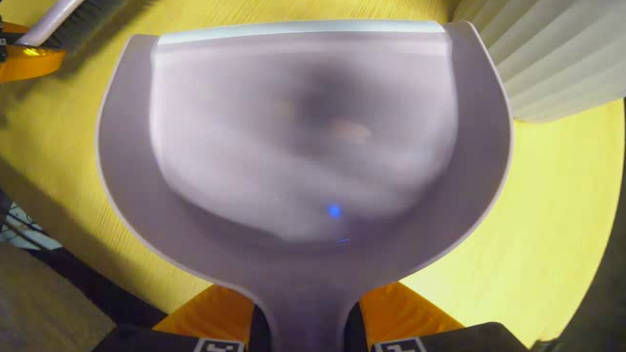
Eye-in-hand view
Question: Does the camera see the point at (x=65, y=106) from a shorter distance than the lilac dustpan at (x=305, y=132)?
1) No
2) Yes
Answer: 1

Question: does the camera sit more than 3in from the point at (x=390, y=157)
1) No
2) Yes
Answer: 2

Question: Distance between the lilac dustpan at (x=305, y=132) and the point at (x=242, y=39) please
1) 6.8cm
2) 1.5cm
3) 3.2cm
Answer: 1

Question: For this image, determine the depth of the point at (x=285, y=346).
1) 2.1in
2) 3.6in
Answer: 2

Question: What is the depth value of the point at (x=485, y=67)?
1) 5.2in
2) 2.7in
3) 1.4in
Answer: 1

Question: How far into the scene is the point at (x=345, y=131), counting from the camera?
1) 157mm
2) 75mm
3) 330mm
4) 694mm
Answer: 1

